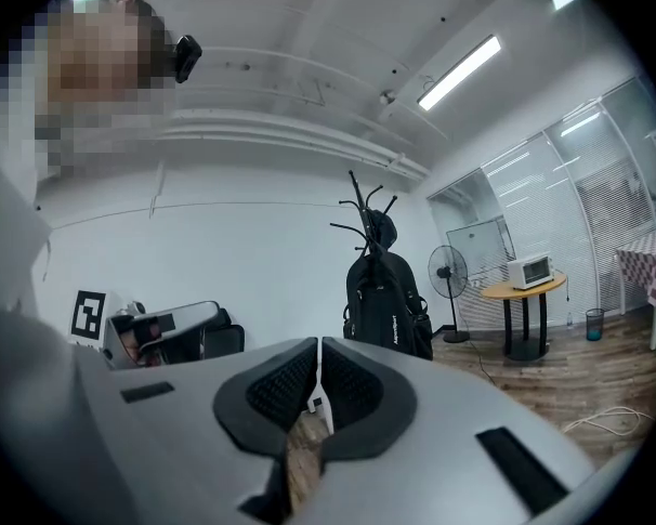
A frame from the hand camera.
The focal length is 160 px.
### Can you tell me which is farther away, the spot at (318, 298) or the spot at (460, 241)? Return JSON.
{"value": "spot at (460, 241)"}

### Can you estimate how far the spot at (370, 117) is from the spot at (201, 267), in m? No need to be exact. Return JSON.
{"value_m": 3.1}

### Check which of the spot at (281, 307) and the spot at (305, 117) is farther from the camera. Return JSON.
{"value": "spot at (305, 117)"}

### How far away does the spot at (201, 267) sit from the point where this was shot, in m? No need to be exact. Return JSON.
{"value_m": 1.2}

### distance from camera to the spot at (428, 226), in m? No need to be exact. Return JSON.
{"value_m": 2.7}

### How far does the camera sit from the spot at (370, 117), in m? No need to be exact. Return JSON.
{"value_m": 2.1}

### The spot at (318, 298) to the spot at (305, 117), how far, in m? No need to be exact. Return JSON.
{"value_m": 2.4}

